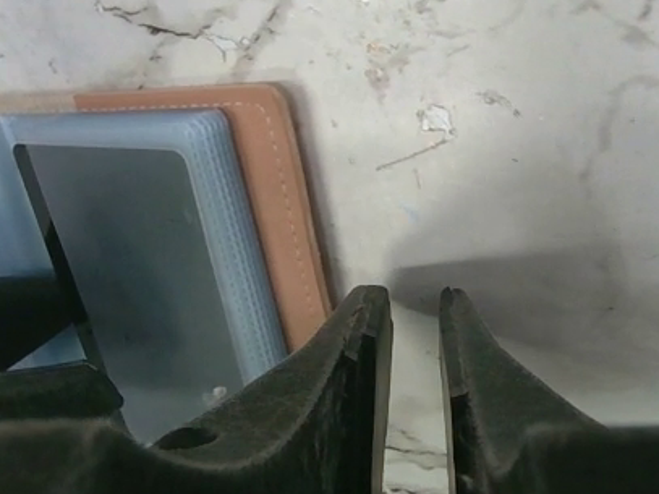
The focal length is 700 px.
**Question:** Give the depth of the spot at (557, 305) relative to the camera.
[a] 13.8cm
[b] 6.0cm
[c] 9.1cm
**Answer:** [a] 13.8cm

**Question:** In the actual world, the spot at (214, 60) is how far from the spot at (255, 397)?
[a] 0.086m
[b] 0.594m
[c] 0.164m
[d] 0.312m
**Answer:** [a] 0.086m

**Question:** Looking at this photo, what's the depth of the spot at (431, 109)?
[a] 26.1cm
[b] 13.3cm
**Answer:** [b] 13.3cm

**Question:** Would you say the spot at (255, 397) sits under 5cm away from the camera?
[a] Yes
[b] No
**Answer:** [b] No

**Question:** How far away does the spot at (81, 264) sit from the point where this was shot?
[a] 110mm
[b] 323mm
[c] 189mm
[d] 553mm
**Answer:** [c] 189mm

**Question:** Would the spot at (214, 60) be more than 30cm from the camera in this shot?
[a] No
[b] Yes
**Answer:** [a] No

